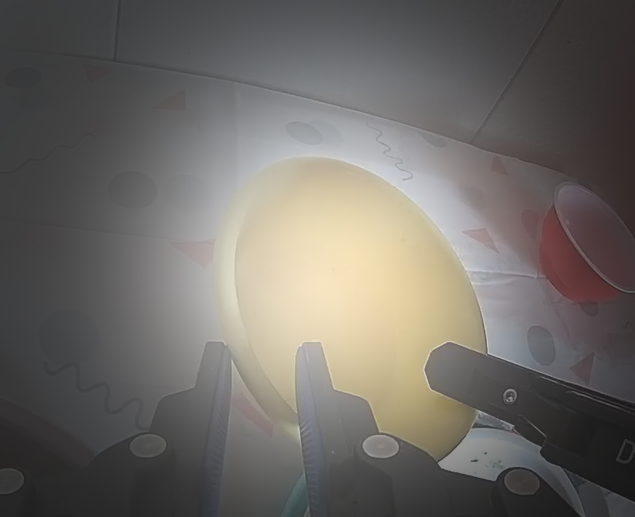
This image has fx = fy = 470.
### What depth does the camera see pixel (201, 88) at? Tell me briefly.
Pixel (201, 88) lies at roughly 34.8 centimeters from the camera.

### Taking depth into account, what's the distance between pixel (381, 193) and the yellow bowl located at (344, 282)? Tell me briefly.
As the crow flies, pixel (381, 193) to the yellow bowl located at (344, 282) is 3.9 centimeters.

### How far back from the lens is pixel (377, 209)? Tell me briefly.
The camera sees pixel (377, 209) at a depth of 19.2 centimeters.

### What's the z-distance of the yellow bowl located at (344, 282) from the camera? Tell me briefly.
The yellow bowl located at (344, 282) lies at roughly 19.0 centimeters from the camera.

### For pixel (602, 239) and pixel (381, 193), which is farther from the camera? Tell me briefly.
Between pixel (602, 239) and pixel (381, 193), the object deeper in the scene is pixel (602, 239).

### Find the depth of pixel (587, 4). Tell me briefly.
Relative to the camera, pixel (587, 4) sits at a depth of 36.6 centimeters.

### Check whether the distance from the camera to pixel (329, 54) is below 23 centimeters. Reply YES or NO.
NO

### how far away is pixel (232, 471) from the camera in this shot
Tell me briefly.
Pixel (232, 471) has a depth from the camera of 19.8 centimeters.

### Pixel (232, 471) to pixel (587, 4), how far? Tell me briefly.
Between pixel (232, 471) and pixel (587, 4), the distance is 50.6 centimeters.

